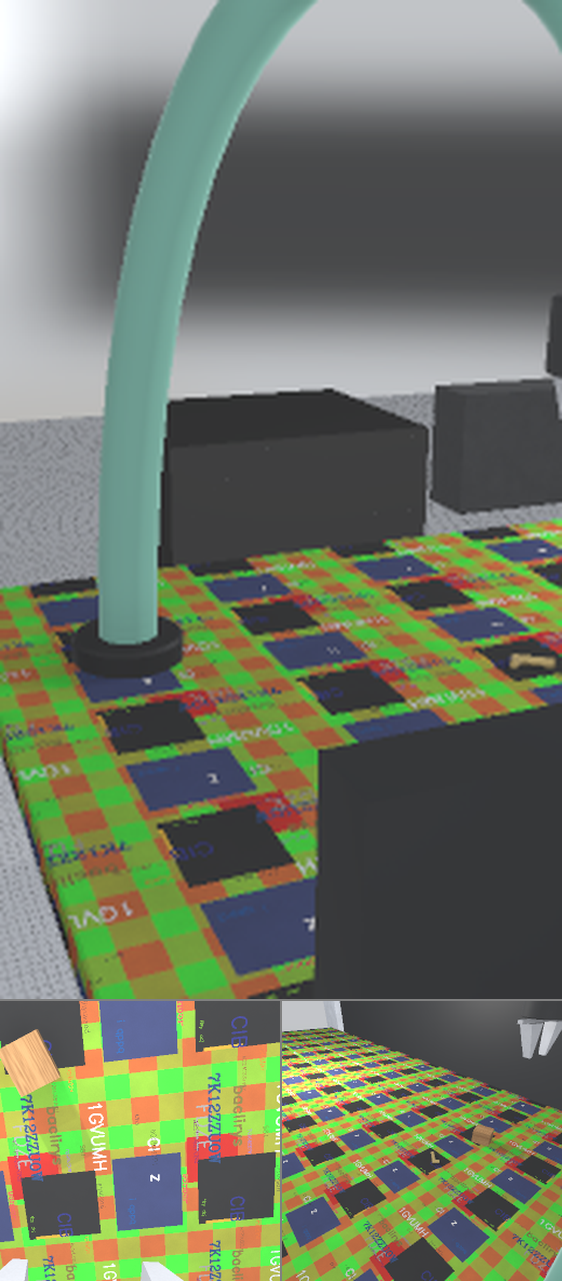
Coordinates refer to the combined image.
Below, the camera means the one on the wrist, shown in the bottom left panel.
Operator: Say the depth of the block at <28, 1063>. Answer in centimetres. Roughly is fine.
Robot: 26 centimetres
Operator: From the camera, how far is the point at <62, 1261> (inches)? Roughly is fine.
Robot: 14 inches
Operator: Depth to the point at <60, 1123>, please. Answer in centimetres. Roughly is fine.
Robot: 31 centimetres
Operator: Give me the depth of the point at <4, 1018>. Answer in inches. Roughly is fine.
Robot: 11 inches
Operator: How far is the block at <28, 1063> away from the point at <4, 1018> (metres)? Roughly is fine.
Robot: 0.05 metres
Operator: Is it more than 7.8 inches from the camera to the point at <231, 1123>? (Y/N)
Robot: Y
